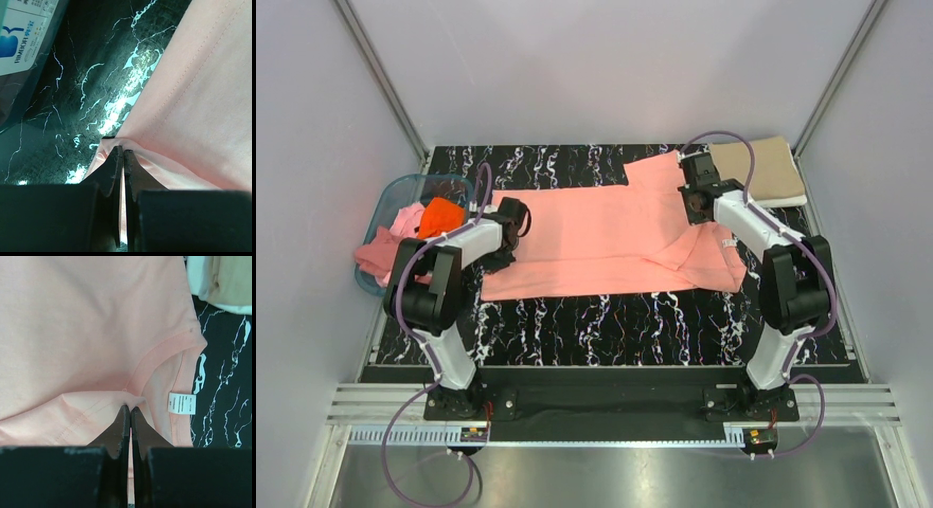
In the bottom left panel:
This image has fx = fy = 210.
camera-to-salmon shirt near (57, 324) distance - 211 millimetres
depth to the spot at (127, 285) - 216 millimetres
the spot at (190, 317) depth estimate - 221 millimetres
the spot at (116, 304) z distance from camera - 219 millimetres
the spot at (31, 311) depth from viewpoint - 203 millimetres
